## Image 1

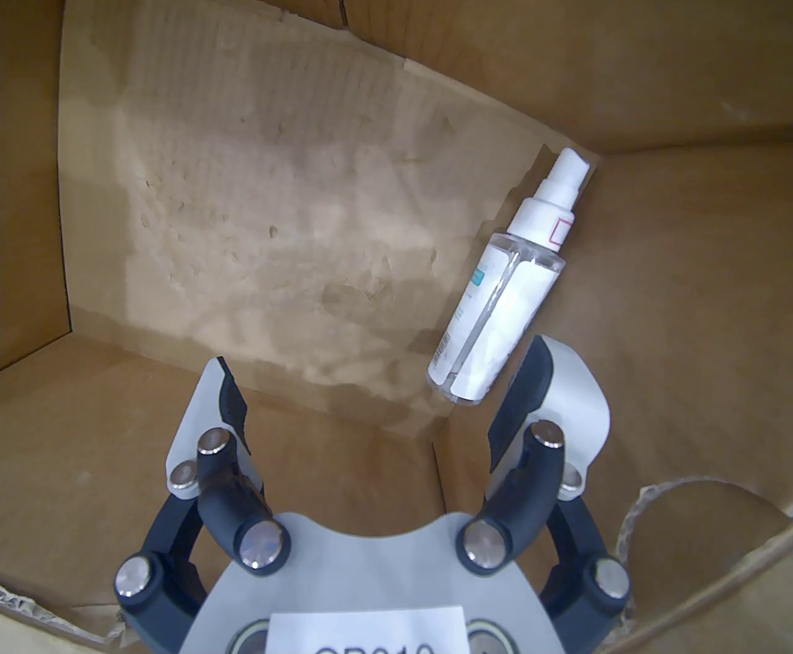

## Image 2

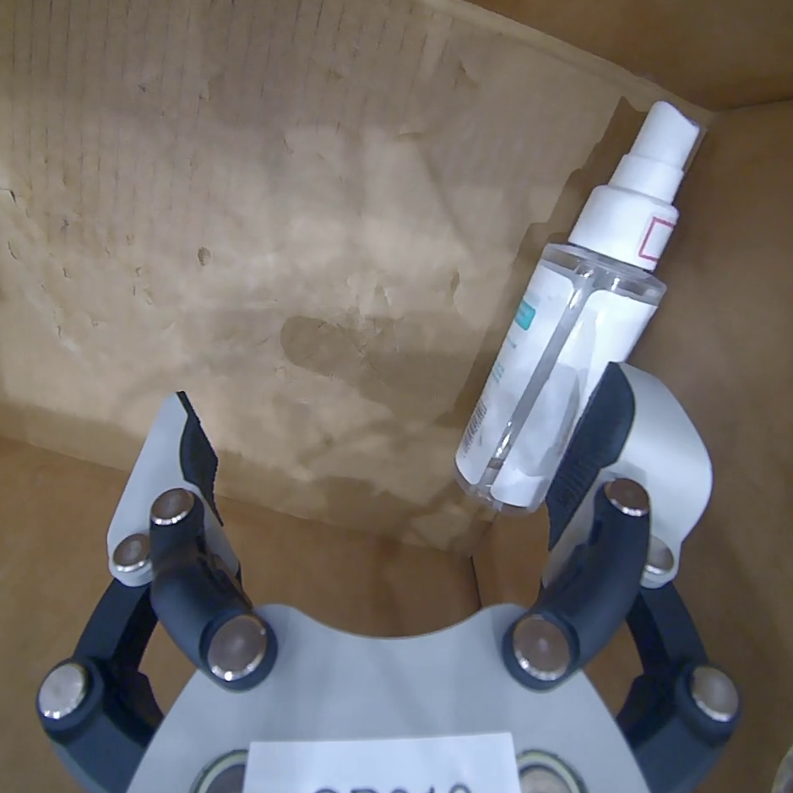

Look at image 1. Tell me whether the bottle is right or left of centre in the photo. right
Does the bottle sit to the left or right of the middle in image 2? right
